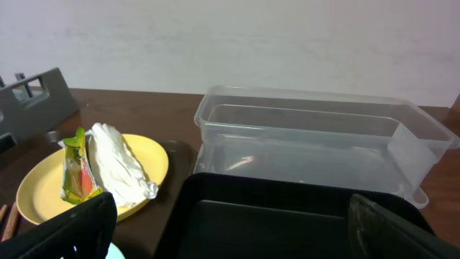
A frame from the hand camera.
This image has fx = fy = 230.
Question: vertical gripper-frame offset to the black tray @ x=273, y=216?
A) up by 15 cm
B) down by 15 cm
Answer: B) down by 15 cm

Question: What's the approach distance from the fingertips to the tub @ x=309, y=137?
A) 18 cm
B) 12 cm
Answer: A) 18 cm

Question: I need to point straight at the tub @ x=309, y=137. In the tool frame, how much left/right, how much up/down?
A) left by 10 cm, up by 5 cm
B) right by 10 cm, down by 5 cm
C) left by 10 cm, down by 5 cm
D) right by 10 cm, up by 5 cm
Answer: B) right by 10 cm, down by 5 cm

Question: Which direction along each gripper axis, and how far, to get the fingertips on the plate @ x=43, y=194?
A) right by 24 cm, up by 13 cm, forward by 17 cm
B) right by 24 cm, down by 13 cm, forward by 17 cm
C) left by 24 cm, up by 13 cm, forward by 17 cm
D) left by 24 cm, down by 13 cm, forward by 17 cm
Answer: D) left by 24 cm, down by 13 cm, forward by 17 cm

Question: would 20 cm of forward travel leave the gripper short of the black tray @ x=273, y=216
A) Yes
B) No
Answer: B) No

